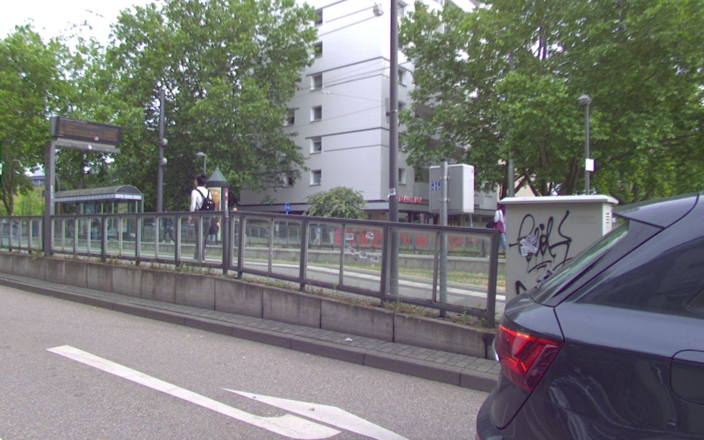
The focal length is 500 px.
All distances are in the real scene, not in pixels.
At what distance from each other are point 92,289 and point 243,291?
173 inches

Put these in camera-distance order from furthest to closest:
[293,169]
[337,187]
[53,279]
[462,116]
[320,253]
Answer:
1. [293,169]
2. [337,187]
3. [462,116]
4. [320,253]
5. [53,279]

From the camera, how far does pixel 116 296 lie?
8.52 meters

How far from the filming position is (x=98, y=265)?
9.05 metres

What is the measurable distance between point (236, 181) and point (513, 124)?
18921 mm

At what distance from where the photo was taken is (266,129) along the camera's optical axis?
3737 centimetres

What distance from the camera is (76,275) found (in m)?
9.55

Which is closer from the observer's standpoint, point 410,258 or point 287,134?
point 410,258

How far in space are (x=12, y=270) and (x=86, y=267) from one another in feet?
12.8

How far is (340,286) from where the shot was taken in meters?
5.91

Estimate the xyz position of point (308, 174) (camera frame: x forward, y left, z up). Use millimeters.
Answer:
(44073, 3975, 3979)

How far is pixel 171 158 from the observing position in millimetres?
37886

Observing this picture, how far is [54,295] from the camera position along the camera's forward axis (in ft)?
30.0

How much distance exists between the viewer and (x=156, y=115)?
42.6 m

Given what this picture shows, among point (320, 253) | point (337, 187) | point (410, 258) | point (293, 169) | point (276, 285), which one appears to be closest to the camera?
point (276, 285)

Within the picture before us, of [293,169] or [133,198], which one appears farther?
[293,169]

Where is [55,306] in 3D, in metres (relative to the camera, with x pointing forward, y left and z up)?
(8.30, 5.25, -1.49)

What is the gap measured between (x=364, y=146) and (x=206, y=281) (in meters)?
34.3

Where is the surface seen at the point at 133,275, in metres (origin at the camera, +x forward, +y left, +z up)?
(8.27, 3.79, -0.94)

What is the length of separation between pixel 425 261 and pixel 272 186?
110ft

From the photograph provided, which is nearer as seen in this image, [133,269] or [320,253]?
[133,269]

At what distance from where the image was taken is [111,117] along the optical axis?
33463mm

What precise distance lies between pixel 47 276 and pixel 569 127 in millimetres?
24957
